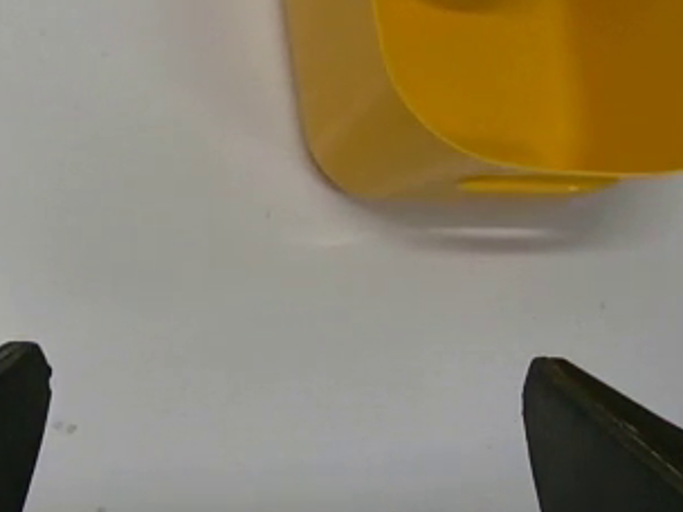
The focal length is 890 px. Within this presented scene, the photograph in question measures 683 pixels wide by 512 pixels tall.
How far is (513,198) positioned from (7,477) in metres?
0.411

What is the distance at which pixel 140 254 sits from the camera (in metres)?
0.412

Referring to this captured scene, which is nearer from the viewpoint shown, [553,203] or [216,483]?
[216,483]

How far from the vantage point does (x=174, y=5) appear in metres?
0.446

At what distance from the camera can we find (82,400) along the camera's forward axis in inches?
15.21

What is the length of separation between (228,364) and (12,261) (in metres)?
0.109

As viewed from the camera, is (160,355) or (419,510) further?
(419,510)

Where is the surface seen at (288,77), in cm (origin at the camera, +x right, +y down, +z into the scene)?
(-2.8, -9.4, 46.5)

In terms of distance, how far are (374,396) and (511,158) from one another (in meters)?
0.164

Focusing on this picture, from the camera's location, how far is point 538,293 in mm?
503

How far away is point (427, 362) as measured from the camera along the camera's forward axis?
46.3 centimetres

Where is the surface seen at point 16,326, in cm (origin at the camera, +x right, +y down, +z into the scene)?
(-14.2, 3.1, 38.2)

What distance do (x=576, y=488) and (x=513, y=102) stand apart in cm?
42.6

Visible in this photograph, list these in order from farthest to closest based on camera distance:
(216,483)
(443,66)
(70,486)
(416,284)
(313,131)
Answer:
(443,66) > (416,284) > (313,131) > (216,483) > (70,486)

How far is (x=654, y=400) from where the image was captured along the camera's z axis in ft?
1.710

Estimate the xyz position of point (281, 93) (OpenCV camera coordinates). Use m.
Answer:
(-0.031, -0.085, 0.461)

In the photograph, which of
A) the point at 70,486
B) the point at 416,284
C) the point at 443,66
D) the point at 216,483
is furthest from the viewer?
the point at 443,66

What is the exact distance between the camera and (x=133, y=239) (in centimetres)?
41.2

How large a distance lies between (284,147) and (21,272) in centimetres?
14.6

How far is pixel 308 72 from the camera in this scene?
0.432 metres

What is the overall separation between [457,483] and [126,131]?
0.243m

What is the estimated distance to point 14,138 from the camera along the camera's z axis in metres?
0.399

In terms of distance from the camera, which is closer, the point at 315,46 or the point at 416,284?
the point at 315,46
